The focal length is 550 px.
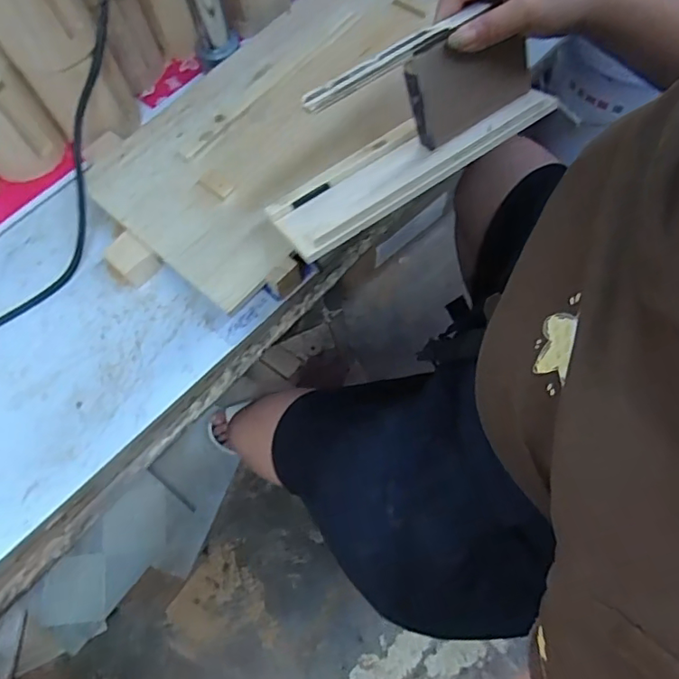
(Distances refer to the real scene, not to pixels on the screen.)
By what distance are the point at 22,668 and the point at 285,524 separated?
1.657 feet

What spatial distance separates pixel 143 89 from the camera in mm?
588

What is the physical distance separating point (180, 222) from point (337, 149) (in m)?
0.16

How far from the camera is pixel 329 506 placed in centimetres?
51.2

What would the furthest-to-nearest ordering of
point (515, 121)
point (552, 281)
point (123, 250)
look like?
1. point (123, 250)
2. point (515, 121)
3. point (552, 281)

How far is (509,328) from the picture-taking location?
30.6 centimetres

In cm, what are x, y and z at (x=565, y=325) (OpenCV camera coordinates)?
(10.9, -0.7, 26.5)

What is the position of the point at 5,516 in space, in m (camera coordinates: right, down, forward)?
(-0.252, 0.134, 0.415)

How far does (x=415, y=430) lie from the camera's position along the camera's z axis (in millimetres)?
514

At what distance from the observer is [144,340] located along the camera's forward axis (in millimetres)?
471

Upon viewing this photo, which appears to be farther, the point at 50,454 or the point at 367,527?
the point at 367,527

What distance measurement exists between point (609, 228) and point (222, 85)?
424 millimetres

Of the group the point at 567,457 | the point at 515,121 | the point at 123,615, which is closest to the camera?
the point at 567,457

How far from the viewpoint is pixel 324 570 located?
103.0 centimetres

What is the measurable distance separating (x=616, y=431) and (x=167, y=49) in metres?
0.60

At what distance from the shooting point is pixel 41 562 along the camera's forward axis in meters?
0.44

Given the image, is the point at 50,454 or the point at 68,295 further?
the point at 68,295

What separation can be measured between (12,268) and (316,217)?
0.30m

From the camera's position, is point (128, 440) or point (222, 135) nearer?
point (128, 440)

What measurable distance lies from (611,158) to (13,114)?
49.5 cm

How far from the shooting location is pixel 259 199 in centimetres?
49.2

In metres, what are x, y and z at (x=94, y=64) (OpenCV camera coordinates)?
(-0.217, -0.243, 0.486)

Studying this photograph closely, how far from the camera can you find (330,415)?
562 millimetres
